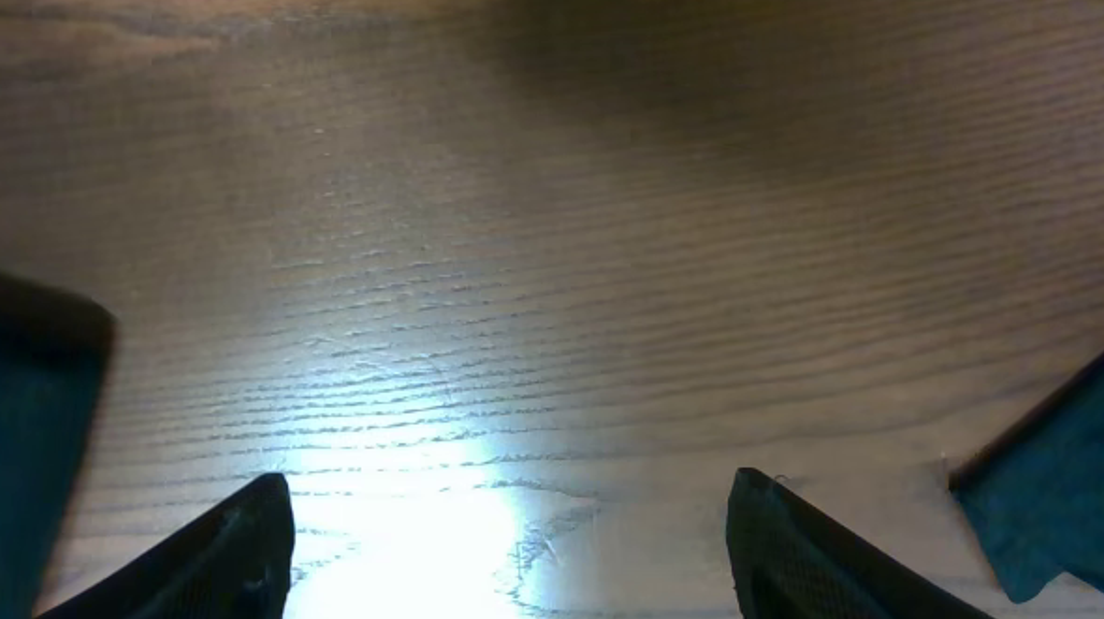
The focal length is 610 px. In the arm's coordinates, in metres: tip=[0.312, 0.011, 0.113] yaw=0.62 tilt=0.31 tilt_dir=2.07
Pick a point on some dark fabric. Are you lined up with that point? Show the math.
Dark fabric: pixel (1031, 490)
Going straight down, the gripper lands at: (493, 353)
Gap right in the picture ≈ 0.204 m
Gap up in the picture ≈ -0.052 m
Picture right, in the arm's axes = (cos(yaw), sin(yaw)) = (cos(0.62), sin(0.62)) = (0.814, 0.581)
Picture up, in the arm's axes = (-sin(yaw), cos(yaw)) = (-0.581, 0.814)
Move = gap right × picture right + gap up × picture up = 0.204 × (0.814, 0.581) + (-0.052) × (-0.581, 0.814) = (0.196, 0.076) m
New position = tip + move = (0.312, 0.011) + (0.196, 0.076) = (0.508, 0.087) m
Distance to move = √(0.196² + 0.076²) = 0.210 m
Lined up (within 0.02 m)? 0.210 ≥ 0.02, so no
